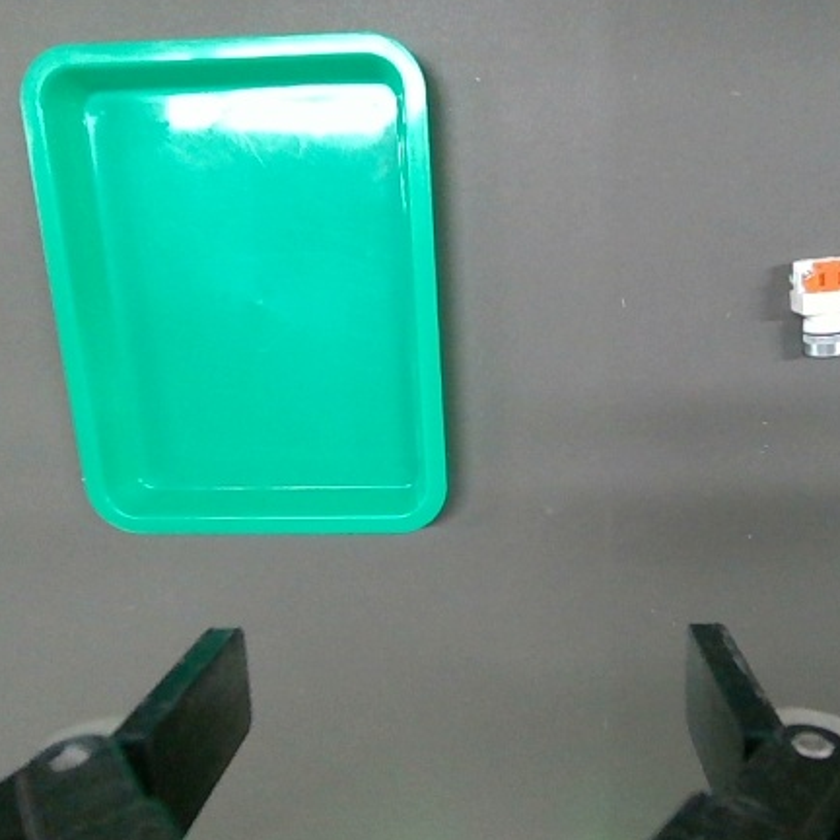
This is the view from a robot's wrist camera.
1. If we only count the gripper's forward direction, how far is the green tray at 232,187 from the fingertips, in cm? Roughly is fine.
Around 37 cm to go.
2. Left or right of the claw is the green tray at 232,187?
Going by the photo, left.
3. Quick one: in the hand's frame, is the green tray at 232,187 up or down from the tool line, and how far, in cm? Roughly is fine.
Go 17 cm up.
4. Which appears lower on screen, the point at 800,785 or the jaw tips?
In the picture, the point at 800,785 appears lower than the jaw tips.
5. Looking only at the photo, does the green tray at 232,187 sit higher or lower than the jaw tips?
The green tray at 232,187 is higher in the photo.
